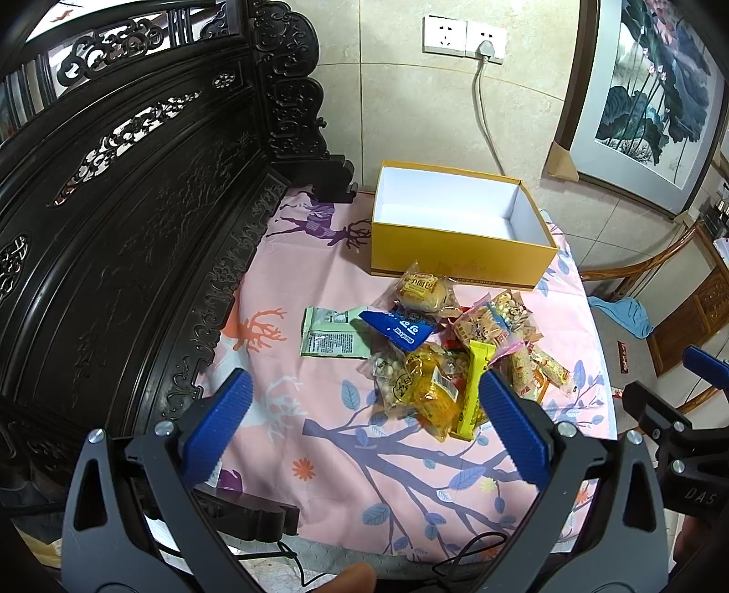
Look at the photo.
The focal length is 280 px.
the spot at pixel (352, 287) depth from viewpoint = 50 cm.
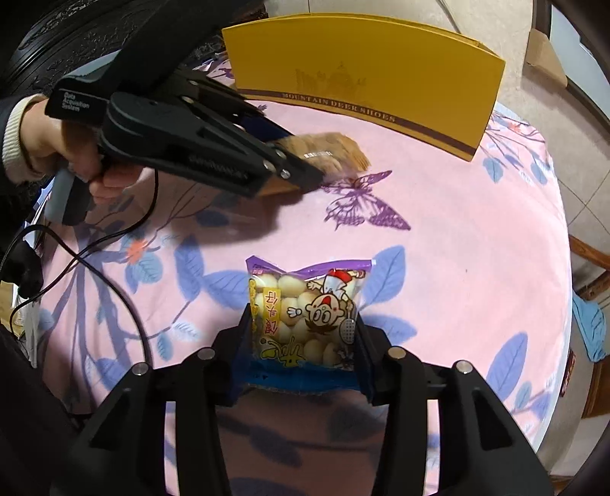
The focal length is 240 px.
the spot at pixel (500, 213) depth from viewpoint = 15 cm.
